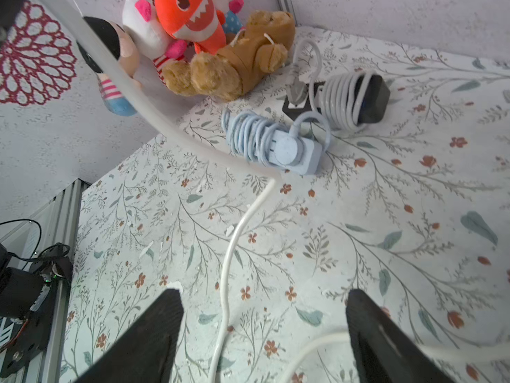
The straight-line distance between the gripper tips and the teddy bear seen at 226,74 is 0.409 metres.
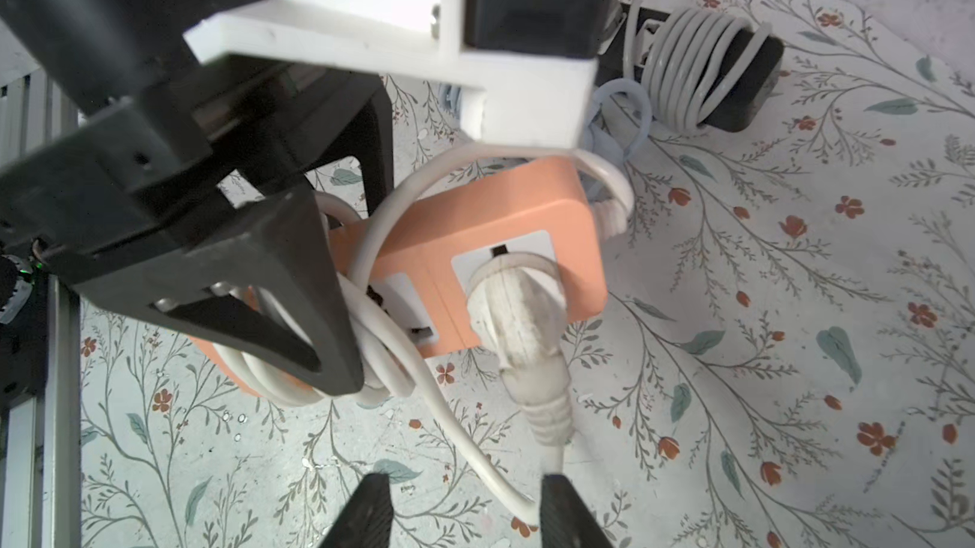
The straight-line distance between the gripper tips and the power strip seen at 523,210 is 0.074 metres.
